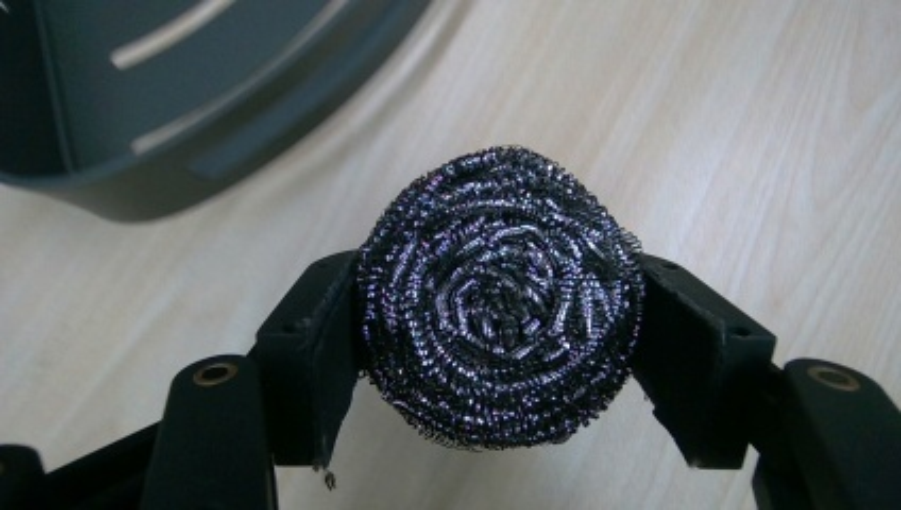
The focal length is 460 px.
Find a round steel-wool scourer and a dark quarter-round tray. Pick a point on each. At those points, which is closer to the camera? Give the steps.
Round steel-wool scourer: at (498, 270), depth ≈ 6.9 cm
Dark quarter-round tray: at (160, 90), depth ≈ 18.0 cm
Depths: 6.9 < 18.0
Closer: round steel-wool scourer
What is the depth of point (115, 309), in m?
0.164
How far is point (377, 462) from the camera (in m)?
0.154
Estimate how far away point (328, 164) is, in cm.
17.3
